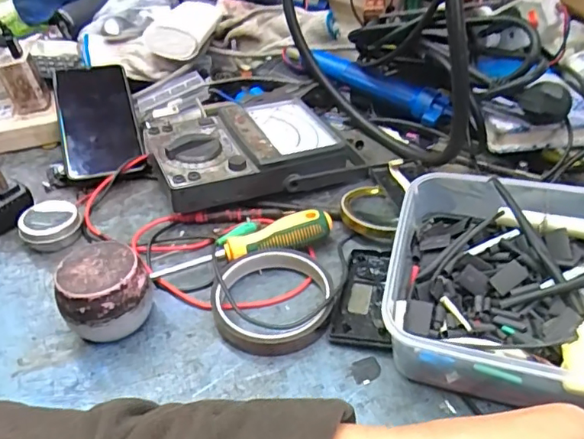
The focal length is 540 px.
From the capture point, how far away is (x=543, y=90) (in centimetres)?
45.0

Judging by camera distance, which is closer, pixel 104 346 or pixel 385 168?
pixel 104 346

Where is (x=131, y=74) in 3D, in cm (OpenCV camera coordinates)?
(-19.6, -17.6, 66.4)

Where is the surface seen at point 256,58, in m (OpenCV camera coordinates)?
(-0.046, -0.211, 0.716)

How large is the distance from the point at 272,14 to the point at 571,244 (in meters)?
0.500

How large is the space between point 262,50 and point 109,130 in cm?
24.8

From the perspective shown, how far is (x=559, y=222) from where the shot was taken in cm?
34.5

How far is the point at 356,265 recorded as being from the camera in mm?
433

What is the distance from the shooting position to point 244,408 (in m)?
0.232

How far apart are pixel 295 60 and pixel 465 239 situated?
373 millimetres

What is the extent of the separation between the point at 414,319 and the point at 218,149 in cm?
25.2

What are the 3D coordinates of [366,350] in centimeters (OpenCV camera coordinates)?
(5.0, 8.9, 36.9)

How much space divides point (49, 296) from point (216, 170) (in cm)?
16.9

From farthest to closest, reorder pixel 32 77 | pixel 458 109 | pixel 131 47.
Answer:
pixel 131 47
pixel 32 77
pixel 458 109

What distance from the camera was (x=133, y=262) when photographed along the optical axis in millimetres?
378

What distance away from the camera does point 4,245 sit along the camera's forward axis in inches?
19.16

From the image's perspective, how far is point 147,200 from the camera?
52.7cm

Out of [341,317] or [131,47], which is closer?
[341,317]

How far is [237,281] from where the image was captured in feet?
1.393

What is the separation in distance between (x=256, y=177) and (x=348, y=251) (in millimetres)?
102

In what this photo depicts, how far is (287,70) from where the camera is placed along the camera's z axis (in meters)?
0.645

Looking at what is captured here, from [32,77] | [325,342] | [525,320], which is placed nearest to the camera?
[525,320]

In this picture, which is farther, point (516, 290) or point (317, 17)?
point (317, 17)
